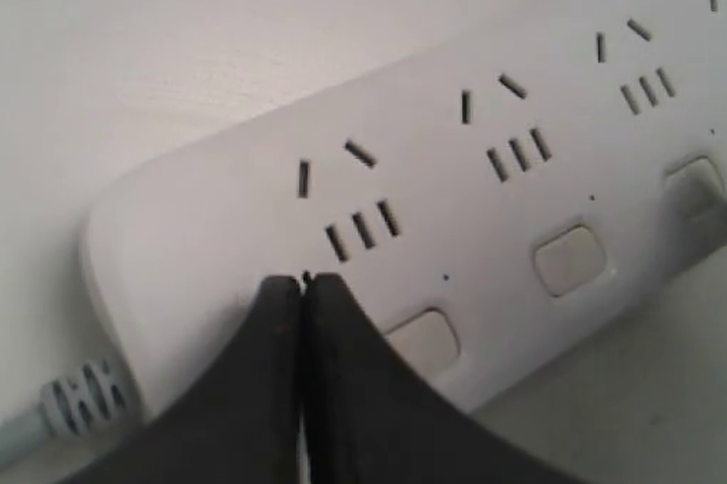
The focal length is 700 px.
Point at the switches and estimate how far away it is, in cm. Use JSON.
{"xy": [574, 259], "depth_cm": 16.0}
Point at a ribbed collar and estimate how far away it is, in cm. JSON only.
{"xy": [89, 403], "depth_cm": 13.1}
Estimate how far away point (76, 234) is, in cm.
15.1
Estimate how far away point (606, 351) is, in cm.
18.9
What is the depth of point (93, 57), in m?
0.16
